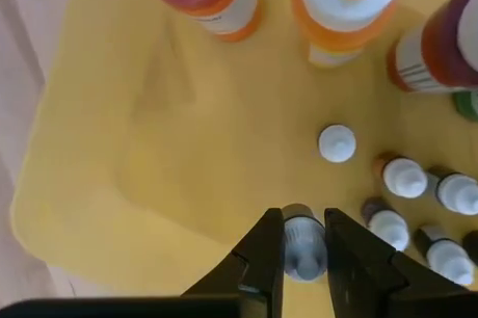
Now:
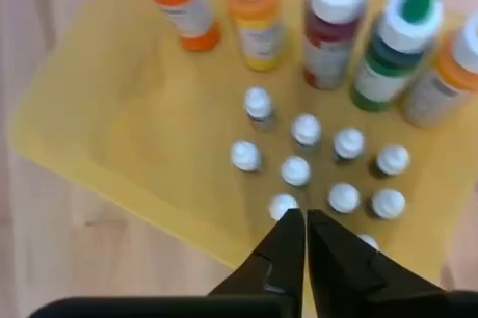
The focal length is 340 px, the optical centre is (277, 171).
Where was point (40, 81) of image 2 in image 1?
[23, 94]
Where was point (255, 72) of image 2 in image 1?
[318, 68]
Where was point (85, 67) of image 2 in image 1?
[78, 70]
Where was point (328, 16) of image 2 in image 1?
out of view
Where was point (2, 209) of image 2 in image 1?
[33, 254]
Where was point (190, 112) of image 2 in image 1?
[234, 130]
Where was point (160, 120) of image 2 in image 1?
[195, 142]
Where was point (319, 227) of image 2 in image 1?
on the gripper
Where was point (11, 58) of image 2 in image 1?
out of view
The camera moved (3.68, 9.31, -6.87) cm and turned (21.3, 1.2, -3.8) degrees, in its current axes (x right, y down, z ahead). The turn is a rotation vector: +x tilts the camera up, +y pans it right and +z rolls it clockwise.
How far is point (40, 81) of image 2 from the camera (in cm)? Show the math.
Match in image 1: (23, 94)
Lens distortion: small
Without the rotation = (23, 94) rotated by (-21.3, -1.2, 3.8) degrees = (19, 205)
Shift in y = 205 - 81 = 124 px
Pixels from centre = 205 - 171 = 34 px
Depth = (focal length × move down - pixels from centre × move ahead) / shift = (340 × 9.31 - 34 × (-6.87)) / 124 = (3165.4 - (-233.58)) / 124 = 3398.98 / 124 = 27.4 cm
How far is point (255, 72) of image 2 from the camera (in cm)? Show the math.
Match in image 1: (318, 68)
Lens distortion: small
Without the rotation = (318, 68) rotated by (-21.3, -1.2, 3.8) degrees = (312, 200)
Shift in y = 200 - 72 = 128 px
Pixels from centre = 200 - 171 = 29 px
Depth = (focal length × move down - pixels from centre × move ahead) / shift = (340 × 9.31 - 29 × (-6.87)) / 128 = (3165.4 - (-199.23)) / 128 = 3364.63 / 128 = 26.3 cm
